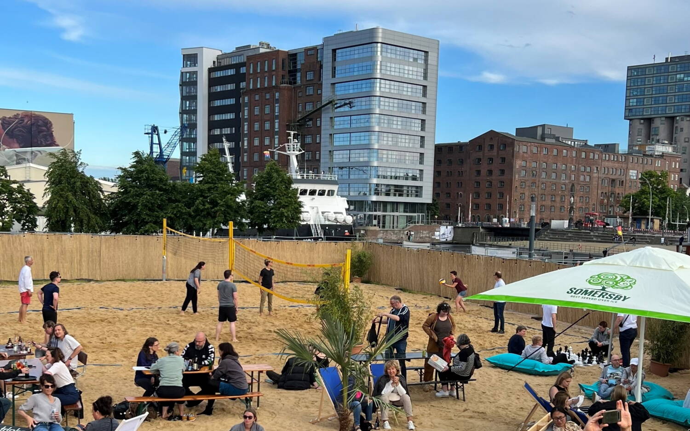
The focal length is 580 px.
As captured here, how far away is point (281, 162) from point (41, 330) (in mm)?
67240

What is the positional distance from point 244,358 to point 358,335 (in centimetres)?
447

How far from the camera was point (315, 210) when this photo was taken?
4631 centimetres

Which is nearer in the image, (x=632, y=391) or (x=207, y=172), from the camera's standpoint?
(x=632, y=391)

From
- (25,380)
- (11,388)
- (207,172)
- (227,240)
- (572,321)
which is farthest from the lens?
(207,172)

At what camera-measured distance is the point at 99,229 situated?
30109 millimetres

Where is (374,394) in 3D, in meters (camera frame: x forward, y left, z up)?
(8.12, -0.41, -2.50)

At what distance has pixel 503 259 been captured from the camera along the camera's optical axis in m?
19.0

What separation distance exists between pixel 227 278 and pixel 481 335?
21.7 feet

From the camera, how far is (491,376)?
10.9 meters

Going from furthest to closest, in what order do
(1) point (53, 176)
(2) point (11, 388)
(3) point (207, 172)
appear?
(3) point (207, 172) → (1) point (53, 176) → (2) point (11, 388)

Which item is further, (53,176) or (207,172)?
(207,172)

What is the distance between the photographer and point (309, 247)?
82.1ft

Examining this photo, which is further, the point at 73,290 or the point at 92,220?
the point at 92,220

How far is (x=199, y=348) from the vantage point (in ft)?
28.1

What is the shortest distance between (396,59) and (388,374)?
6540cm

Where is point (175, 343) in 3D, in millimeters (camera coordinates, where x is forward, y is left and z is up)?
(7988, 2339, -1766)

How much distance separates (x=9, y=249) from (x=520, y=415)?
62.6 ft

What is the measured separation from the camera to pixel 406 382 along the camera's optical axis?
955 centimetres

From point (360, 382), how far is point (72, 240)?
57.9ft

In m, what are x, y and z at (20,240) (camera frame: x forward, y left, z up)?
(20.84, 11.63, -0.89)

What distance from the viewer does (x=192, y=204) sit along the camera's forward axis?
34969 millimetres

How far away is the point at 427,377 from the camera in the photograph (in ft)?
32.2
